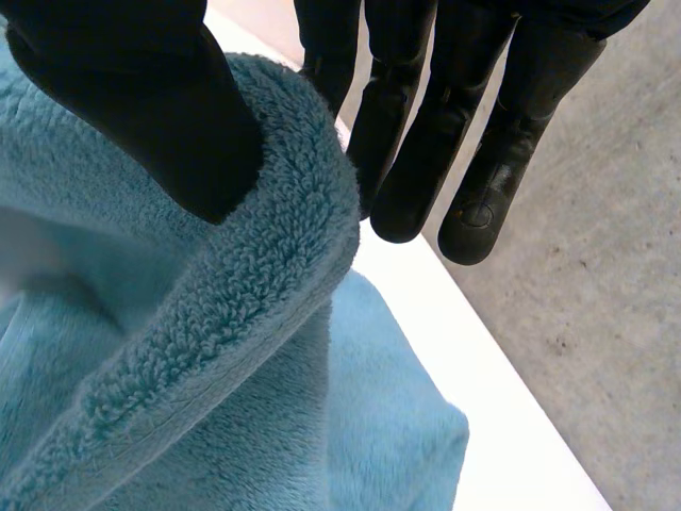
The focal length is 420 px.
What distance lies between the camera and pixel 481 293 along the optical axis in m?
0.665

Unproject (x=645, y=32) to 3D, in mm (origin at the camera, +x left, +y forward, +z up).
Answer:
(-422, 568, 300)

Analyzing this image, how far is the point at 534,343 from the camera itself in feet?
1.998

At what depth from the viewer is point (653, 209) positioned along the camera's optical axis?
0.540m

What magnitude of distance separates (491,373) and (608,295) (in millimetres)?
189

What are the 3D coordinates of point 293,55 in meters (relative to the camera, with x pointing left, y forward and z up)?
(0.096, 0.922, 0.433)

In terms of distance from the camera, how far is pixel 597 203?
1.904ft

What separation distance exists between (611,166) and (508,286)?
218 millimetres

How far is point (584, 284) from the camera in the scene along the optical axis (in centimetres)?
57.8

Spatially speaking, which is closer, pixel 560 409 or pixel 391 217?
pixel 391 217

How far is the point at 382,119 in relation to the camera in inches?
5.65

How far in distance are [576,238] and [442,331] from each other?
238 millimetres

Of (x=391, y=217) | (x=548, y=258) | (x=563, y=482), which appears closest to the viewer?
(x=391, y=217)

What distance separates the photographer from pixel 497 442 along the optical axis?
0.464m

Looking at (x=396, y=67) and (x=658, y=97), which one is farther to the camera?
(x=658, y=97)

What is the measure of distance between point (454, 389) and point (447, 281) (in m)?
0.214

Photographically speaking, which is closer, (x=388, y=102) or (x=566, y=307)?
(x=388, y=102)

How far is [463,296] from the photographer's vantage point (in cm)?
67.9

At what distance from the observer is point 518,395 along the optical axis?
0.571 metres

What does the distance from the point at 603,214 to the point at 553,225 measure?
6.4 centimetres

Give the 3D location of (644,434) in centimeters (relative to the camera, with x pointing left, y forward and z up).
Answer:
(-38.6, 52.1, -22.9)

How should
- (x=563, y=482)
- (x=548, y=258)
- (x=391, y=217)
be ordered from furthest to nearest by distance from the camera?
(x=548, y=258)
(x=563, y=482)
(x=391, y=217)

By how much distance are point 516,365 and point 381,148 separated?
574mm
